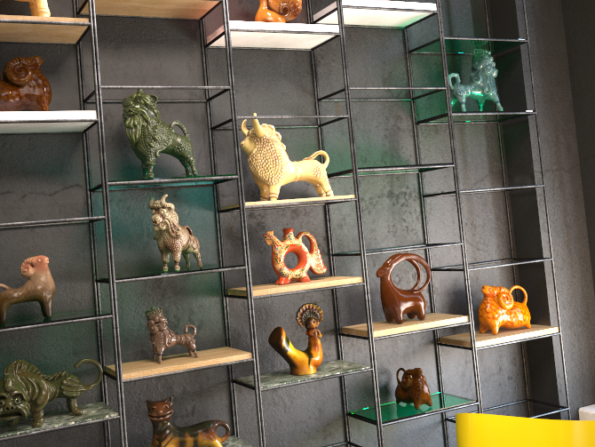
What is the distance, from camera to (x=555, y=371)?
3660 mm

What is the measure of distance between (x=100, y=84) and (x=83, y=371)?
1.04 metres

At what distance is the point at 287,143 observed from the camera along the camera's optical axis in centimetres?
331

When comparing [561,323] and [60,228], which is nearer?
[60,228]

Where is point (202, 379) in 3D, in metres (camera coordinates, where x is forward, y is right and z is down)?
(3.11, -0.37, 0.61)

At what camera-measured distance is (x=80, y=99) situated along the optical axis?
2.94 m

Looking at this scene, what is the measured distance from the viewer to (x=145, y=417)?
300cm

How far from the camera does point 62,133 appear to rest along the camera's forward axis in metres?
2.91

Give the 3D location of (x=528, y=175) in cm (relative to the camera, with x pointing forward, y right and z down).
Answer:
(370, 110, -23)

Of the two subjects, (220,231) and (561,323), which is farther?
(561,323)

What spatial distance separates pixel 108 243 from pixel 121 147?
0.47 metres

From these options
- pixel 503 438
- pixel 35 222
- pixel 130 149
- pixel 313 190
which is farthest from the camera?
pixel 313 190

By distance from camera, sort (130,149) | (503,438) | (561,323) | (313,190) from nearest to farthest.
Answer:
(503,438) < (130,149) < (313,190) < (561,323)

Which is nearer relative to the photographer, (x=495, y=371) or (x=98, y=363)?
(x=98, y=363)

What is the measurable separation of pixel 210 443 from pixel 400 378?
3.23ft

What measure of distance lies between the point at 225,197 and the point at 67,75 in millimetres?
767

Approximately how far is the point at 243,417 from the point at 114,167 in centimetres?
111

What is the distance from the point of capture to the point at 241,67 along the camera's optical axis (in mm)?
3236

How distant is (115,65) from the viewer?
3.01 metres

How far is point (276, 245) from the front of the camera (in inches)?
122

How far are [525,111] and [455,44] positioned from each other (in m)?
0.44

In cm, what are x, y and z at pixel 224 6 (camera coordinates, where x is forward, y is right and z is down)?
(292, -28, -82)

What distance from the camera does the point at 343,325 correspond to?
3389 millimetres
